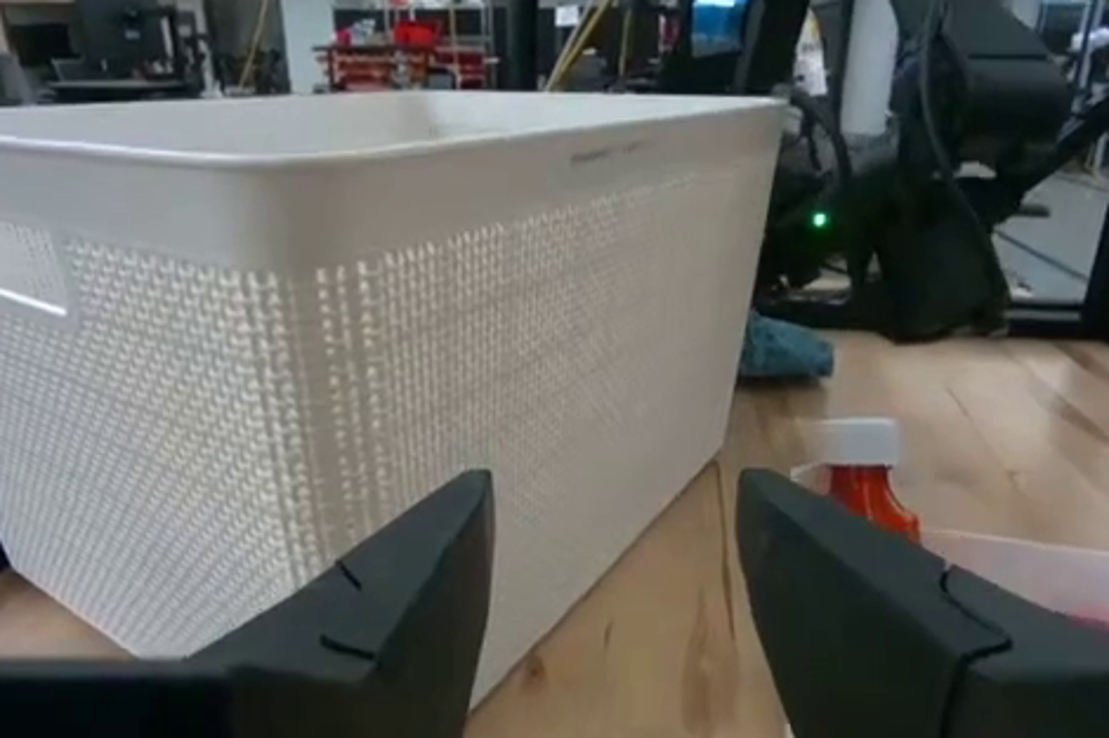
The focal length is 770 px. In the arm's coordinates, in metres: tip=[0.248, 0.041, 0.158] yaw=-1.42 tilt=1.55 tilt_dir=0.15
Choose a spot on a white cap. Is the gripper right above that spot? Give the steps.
White cap: at (852, 439)
Where the gripper would land: below the picture
Offset right in the picture ≈ 0.105 m
Offset up in the picture ≈ 0.170 m
Picture right, in the arm's axes = (cos(yaw), sin(yaw)) = (cos(-1.42), sin(-1.42)) = (0.150, -0.989)
Picture up, in the arm's axes = (-sin(yaw), cos(yaw)) = (0.989, 0.150)
Move = offset right × picture right + offset up × picture up = 0.105 × (0.150, -0.989) + 0.170 × (0.989, 0.150) = (0.184, -0.078) m
New position = tip + move = (0.248, 0.041) + (0.184, -0.078) = (0.432, -0.037) m
Length of the move = √(0.184² + (-0.078)²) = 0.200 m
Lined up (within 0.02 m)? 0.200 ≥ 0.02, so no
